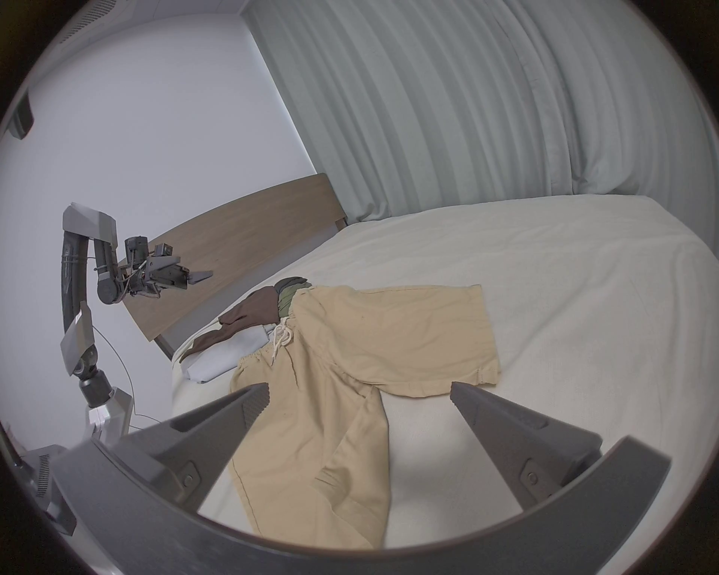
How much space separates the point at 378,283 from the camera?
1.701 feet

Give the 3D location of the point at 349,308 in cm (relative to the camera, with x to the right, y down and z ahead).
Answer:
(-2.1, 4.3, 42.8)

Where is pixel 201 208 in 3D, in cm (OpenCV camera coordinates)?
(-86.4, -43.8, 84.1)

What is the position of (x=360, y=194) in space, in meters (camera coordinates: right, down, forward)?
(0.013, -0.674, 1.313)

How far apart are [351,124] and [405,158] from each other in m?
0.448

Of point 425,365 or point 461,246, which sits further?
point 461,246

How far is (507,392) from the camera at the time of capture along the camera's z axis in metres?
0.169

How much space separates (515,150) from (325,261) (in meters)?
1.104

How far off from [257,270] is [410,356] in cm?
104.0

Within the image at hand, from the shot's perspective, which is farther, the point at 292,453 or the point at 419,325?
the point at 419,325

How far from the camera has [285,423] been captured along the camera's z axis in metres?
0.238

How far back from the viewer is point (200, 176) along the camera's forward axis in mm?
811

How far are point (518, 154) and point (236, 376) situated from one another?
4.593 ft

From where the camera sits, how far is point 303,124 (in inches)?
44.61

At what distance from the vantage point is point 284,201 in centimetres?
115.4

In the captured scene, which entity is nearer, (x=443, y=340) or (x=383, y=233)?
(x=443, y=340)

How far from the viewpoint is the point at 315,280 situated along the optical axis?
71.9 centimetres

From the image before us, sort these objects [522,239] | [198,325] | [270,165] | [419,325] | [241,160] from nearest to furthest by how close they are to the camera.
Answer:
1. [419,325]
2. [522,239]
3. [198,325]
4. [241,160]
5. [270,165]

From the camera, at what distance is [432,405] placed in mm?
198

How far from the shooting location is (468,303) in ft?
1.044

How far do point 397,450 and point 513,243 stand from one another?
0.545 metres

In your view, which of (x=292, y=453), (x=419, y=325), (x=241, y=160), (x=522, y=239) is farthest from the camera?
(x=241, y=160)

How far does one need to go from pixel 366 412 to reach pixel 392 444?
0.053 meters
